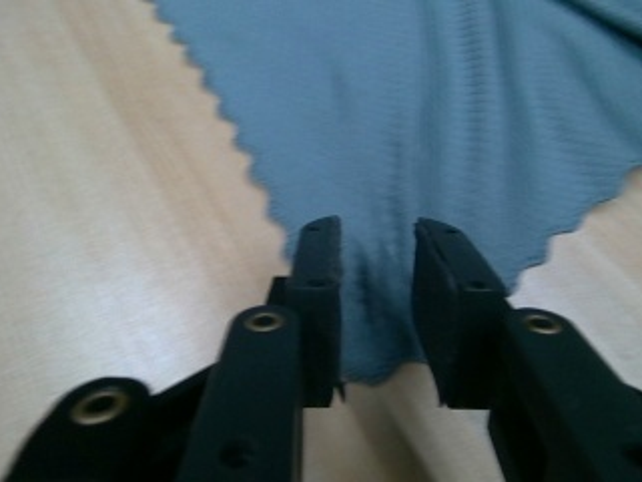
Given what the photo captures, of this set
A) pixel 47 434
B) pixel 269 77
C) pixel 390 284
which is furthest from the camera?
pixel 269 77

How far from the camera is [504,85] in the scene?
0.458ft

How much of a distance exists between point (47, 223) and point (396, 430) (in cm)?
11.0

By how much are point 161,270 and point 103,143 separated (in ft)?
0.162

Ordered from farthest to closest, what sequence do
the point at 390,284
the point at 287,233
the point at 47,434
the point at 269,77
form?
the point at 269,77
the point at 287,233
the point at 390,284
the point at 47,434

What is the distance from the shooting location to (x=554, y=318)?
67 mm

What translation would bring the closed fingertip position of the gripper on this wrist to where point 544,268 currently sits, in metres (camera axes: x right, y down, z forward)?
(0.045, 0.001, 0.001)

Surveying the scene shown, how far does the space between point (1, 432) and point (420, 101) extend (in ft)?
0.467

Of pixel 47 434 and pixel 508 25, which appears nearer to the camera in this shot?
pixel 47 434

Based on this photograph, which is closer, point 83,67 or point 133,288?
point 133,288

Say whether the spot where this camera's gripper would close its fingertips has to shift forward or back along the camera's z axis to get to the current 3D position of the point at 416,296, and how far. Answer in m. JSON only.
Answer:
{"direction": "back", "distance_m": 0.020}

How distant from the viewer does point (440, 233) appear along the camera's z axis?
8.9 centimetres

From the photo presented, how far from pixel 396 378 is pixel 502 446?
3.8cm

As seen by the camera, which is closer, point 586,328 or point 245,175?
point 586,328

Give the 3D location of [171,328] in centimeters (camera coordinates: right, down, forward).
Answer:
(-3.7, 2.2, 11.2)

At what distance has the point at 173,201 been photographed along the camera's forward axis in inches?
5.02

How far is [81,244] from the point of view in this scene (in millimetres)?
123

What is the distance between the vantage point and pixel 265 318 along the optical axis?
0.071m

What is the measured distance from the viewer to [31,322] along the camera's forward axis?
11.5cm

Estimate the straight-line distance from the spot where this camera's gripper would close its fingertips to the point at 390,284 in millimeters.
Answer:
14

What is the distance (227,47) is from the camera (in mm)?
153

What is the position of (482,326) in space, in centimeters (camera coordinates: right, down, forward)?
(2.7, 1.4, 7.1)

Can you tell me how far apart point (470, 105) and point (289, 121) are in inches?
2.27

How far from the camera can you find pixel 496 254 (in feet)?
0.377

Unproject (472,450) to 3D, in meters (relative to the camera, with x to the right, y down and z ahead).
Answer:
(0.034, 0.047, 0.095)

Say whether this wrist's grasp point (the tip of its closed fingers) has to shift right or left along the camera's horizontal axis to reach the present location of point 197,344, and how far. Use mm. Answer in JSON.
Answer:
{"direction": "left", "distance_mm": 45}

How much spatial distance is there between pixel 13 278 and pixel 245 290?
63 mm
